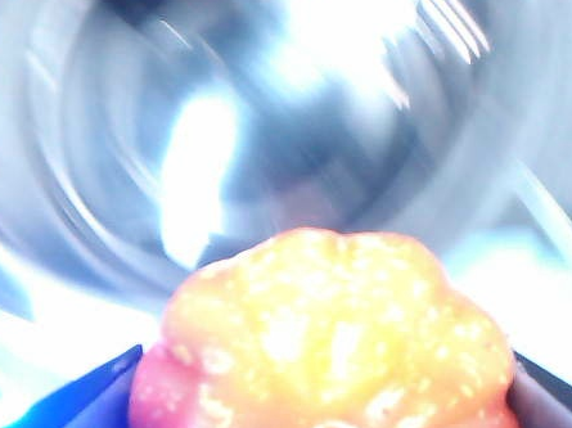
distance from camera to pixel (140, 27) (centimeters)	30
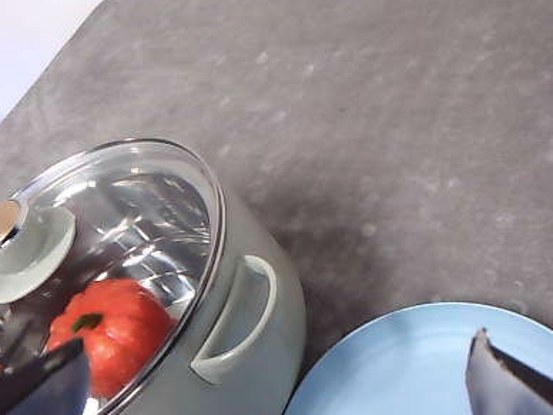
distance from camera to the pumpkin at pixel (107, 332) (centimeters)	41
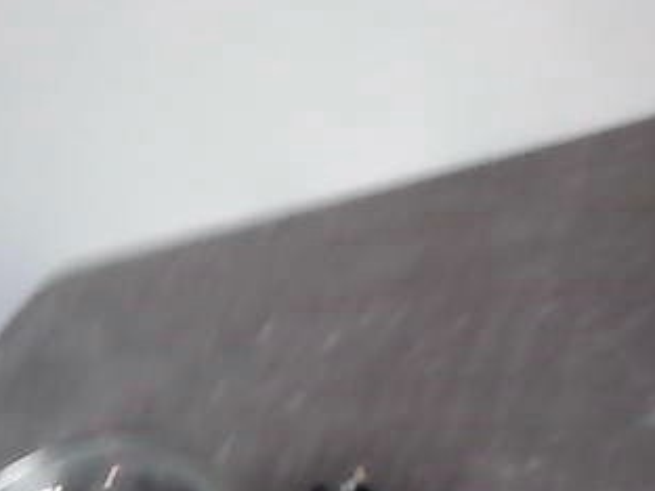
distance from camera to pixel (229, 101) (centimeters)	91
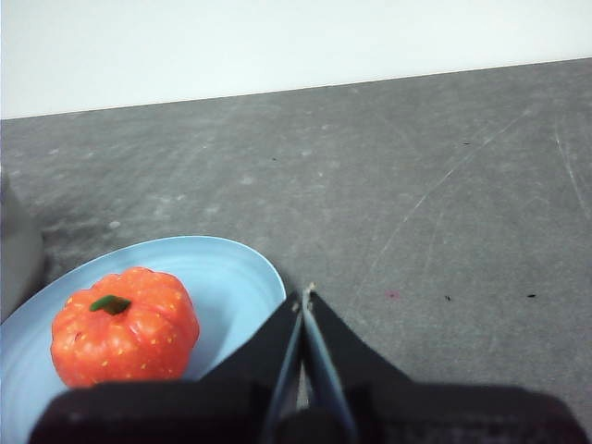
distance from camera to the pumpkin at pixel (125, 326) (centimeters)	23
